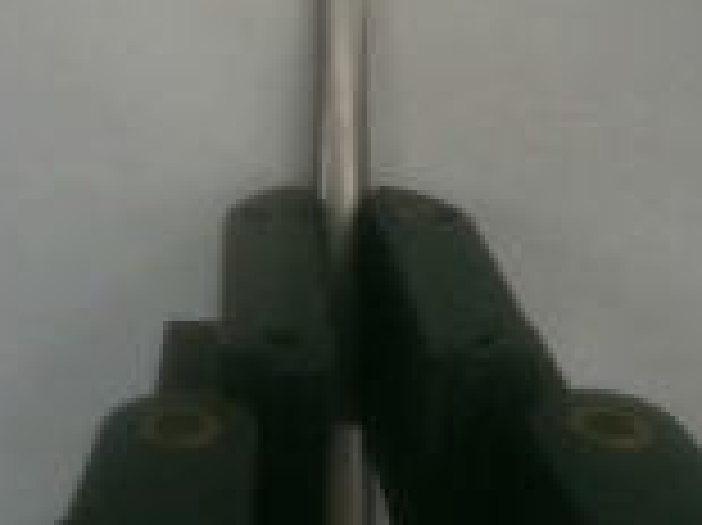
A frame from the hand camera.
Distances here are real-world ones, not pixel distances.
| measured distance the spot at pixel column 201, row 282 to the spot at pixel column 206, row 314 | 0.4 centimeters |
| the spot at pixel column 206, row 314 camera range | 10.8 centimeters |
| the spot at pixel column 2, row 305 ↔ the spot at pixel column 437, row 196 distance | 5.0 centimeters |
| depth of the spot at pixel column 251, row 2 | 10.6 centimeters |
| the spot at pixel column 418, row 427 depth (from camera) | 7.8 centimeters |
